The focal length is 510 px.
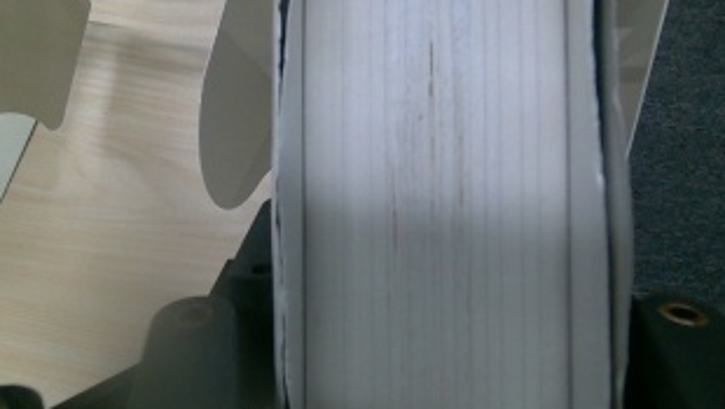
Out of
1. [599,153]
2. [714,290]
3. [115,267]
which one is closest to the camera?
[599,153]

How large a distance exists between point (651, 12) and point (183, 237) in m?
0.24

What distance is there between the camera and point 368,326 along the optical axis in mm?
67

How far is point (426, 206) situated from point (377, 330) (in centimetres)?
1.8

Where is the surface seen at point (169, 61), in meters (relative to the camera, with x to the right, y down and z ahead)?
(-0.113, -0.084, 0.295)

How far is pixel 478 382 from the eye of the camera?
0.07 metres

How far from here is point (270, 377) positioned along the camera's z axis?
3.18 inches

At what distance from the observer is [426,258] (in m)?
0.07

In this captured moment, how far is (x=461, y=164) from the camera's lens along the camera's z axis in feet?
0.22

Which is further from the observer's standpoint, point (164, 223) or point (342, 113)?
point (164, 223)

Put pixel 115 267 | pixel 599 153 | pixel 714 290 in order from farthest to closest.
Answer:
pixel 714 290 > pixel 115 267 > pixel 599 153

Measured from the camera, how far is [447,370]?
0.07 metres

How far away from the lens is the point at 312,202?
0.07m

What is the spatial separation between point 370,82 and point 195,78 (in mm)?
252

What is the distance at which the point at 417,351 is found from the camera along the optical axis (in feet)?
0.22

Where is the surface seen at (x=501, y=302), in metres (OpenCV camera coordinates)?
(0.018, 0.013, 0.066)

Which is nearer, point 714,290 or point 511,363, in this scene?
point 511,363

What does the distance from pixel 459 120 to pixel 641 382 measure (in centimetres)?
4.3

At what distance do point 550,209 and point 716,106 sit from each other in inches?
42.11

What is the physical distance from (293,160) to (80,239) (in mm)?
267

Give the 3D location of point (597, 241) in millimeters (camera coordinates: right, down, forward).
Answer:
(30, 5, 65)

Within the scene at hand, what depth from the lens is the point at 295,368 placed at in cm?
6.8

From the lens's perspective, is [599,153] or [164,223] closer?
[599,153]
